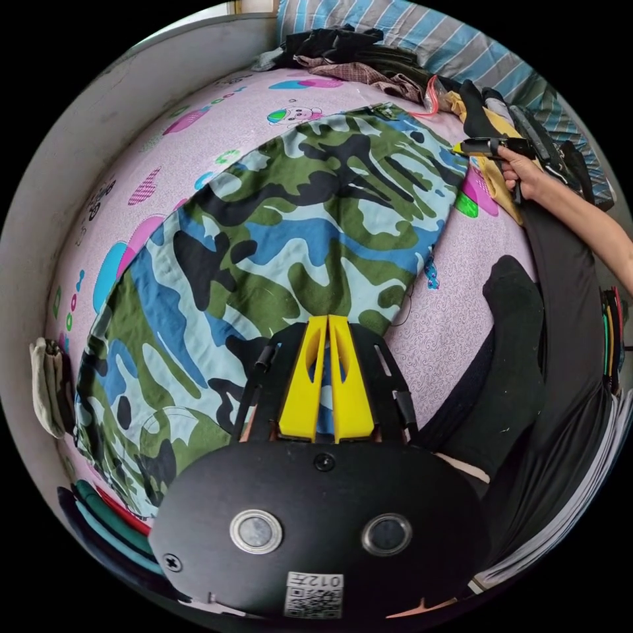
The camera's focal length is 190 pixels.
1. If I drew a straight line from the surface at (299, 283) to the surface at (285, 165), how long would it be? Reply in plain English.
My estimate is 7.7 inches.
2. what is distance of the surface at (285, 165) to the camera
Reply in plain English.
Depth: 8.5 inches.
3. how far away is the surface at (173, 362) from the camera in this shot
Reply in plain English.
I'd say 7.1 inches.
